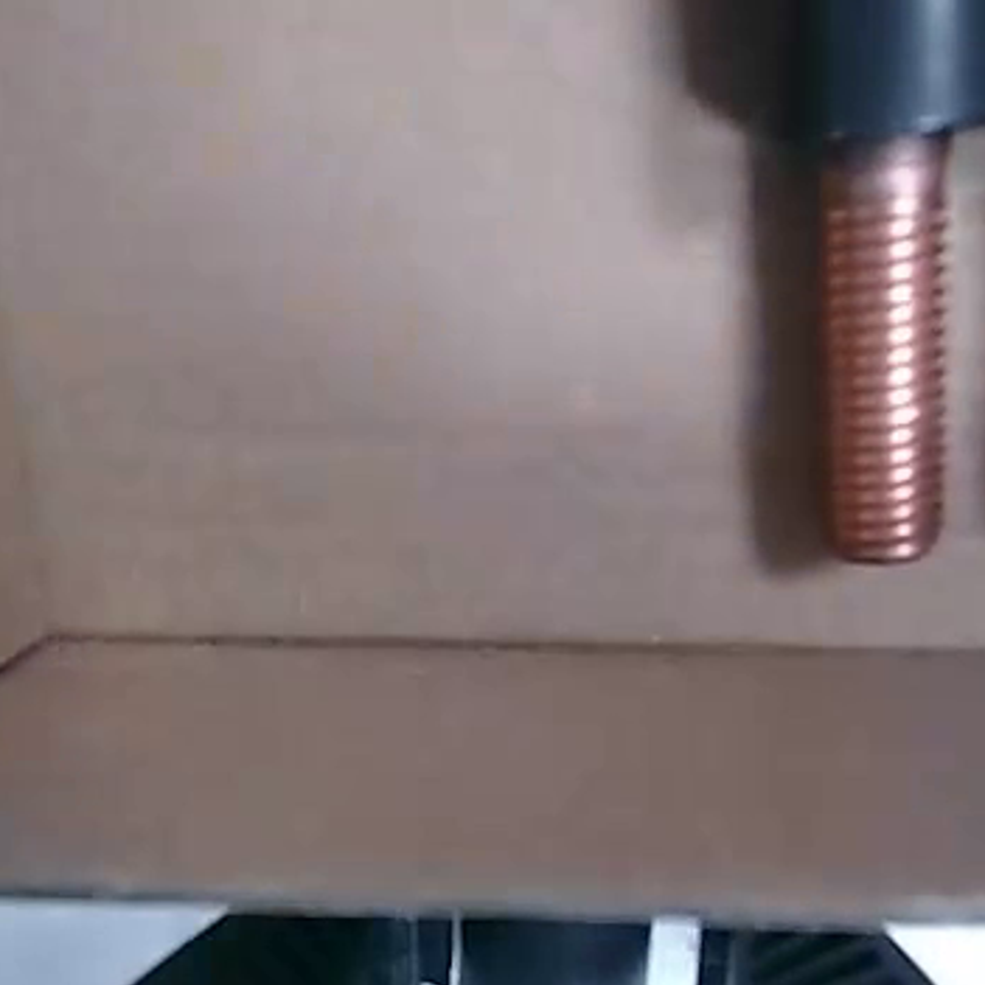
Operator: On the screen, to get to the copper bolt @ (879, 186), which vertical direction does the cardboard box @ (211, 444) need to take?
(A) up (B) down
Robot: A
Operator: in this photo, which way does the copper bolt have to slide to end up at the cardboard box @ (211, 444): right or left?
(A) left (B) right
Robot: A
